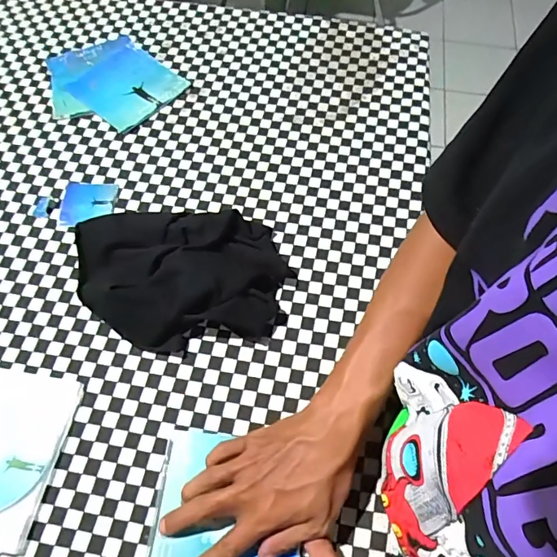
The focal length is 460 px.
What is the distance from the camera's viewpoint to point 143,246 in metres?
0.501

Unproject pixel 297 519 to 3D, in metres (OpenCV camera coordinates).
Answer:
(0.015, 0.188, 0.358)

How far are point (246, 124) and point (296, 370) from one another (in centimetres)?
34.5

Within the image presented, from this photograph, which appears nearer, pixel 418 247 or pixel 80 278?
pixel 418 247

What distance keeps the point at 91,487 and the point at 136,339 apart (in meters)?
0.138

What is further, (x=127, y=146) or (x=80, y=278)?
(x=127, y=146)

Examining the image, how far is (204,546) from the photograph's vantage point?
0.383 meters

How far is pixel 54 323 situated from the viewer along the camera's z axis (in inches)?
19.06

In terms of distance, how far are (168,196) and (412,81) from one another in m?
0.381

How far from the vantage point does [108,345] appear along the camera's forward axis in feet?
1.545

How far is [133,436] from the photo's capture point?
1.403 ft

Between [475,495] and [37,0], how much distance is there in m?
0.921

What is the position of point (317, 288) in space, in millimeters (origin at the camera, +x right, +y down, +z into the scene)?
(43, 11, 496)

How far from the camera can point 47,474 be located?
411 mm

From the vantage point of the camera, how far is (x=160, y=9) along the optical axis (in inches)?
28.92

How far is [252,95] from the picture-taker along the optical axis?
0.636m

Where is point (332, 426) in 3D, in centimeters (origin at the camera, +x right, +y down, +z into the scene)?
(4.3, 11.7, 36.4)

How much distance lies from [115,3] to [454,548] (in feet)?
2.791

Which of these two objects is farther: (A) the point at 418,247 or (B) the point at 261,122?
(B) the point at 261,122

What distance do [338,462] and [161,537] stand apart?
0.540 ft

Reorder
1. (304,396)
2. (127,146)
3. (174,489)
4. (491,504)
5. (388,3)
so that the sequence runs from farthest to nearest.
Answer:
(388,3) > (127,146) > (304,396) > (174,489) > (491,504)

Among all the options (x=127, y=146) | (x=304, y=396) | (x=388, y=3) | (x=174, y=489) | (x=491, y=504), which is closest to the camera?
(x=491, y=504)

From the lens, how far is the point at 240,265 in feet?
1.575
